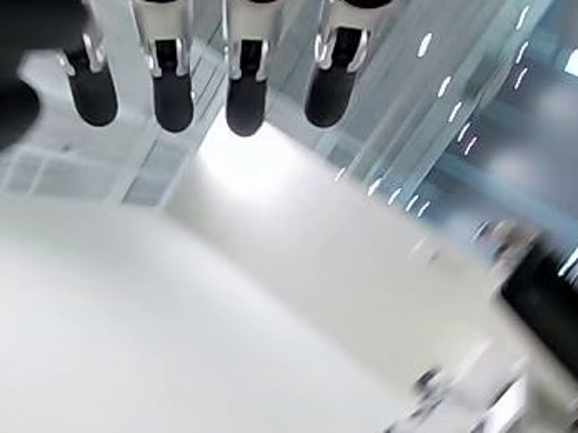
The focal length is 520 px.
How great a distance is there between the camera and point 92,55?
164mm

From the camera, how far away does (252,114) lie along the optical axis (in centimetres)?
20.0

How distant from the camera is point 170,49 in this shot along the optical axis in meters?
0.17

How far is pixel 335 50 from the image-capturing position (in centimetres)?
15.5

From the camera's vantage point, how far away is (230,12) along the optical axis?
15.5cm
